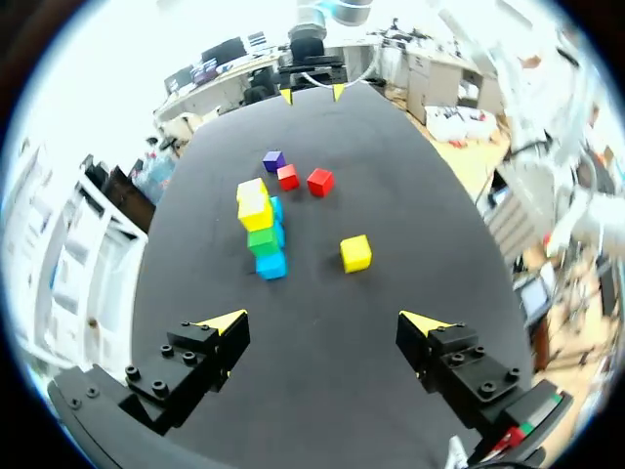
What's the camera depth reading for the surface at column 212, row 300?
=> 0.271 meters
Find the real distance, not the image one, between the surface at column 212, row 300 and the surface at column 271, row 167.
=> 0.265 meters
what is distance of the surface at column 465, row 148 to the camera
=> 1.479 meters
